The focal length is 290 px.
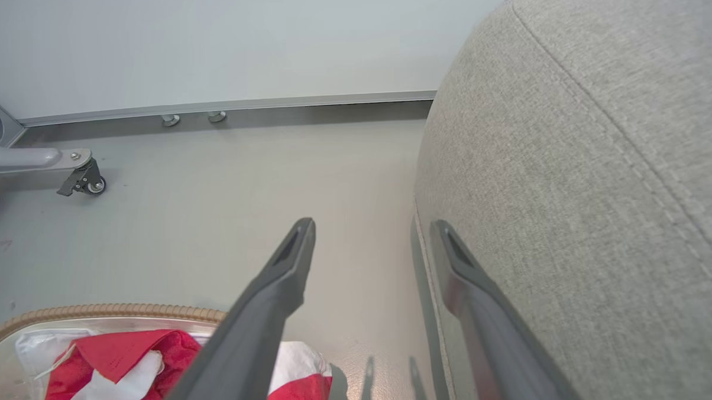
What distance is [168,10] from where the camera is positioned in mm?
428

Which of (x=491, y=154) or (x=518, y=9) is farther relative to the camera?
(x=518, y=9)

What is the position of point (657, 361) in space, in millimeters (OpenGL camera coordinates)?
(93, -50, -81)

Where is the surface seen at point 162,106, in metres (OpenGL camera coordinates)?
(-0.376, 0.183, -0.560)

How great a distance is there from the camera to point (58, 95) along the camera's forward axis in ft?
1.73

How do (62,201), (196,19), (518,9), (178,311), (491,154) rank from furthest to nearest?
(62,201)
(196,19)
(178,311)
(518,9)
(491,154)

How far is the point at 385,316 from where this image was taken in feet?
1.24

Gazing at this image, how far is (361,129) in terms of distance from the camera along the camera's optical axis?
605 millimetres

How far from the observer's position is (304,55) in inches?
19.37

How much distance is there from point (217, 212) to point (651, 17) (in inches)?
21.29

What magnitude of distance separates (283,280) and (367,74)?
509 millimetres

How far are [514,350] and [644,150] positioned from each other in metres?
0.10

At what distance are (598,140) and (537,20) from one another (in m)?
0.10

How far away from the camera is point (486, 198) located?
164mm

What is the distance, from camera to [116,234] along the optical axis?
0.48 meters

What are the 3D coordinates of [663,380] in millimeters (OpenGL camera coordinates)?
(93, -55, -79)

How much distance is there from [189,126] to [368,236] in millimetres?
486

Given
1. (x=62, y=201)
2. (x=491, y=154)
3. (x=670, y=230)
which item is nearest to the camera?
(x=670, y=230)

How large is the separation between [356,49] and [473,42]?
1.036 feet

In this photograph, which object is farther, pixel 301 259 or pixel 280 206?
pixel 280 206

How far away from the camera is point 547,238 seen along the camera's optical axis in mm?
122

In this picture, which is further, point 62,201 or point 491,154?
point 62,201

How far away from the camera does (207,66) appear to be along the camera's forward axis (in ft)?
1.65
